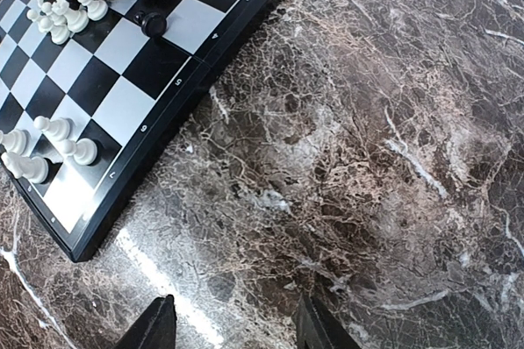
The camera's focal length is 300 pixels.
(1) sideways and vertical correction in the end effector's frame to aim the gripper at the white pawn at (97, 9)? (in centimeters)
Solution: Left: 9.4cm / up: 10.5cm
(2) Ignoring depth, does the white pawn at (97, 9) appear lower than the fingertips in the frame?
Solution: No
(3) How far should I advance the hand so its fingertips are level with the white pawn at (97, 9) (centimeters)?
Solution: 13.8cm
